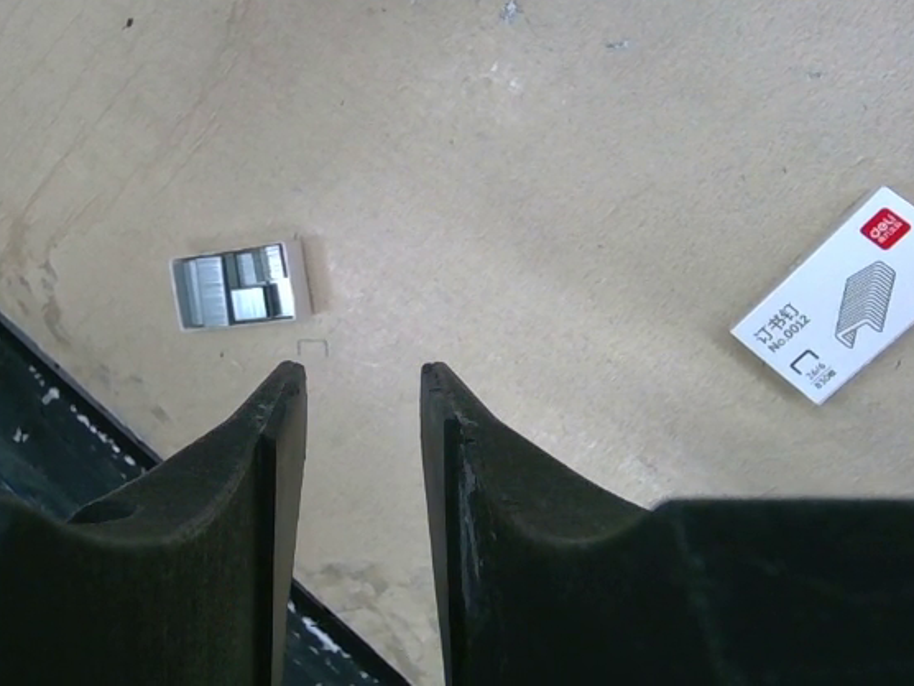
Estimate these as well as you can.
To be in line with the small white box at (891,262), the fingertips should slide 5.5 inches right.
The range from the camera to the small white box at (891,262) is 7.3 inches.
